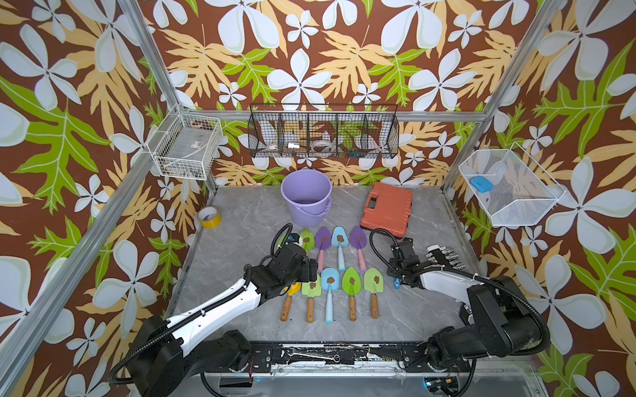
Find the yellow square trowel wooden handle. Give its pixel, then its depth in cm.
(295, 287), 90.3 cm
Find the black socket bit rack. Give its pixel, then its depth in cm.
(445, 256), 97.0 cm
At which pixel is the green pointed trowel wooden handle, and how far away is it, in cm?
(351, 282), 91.4 cm
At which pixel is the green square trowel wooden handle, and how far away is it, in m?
(311, 289), 0.893 m
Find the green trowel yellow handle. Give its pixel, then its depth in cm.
(308, 244), 101.7 cm
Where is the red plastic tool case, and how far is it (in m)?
(387, 209), 1.065 m
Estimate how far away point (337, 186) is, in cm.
127.3
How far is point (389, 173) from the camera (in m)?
1.197
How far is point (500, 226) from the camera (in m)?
0.891
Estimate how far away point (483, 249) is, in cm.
99.3
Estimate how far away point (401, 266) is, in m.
0.755
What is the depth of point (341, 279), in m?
0.913
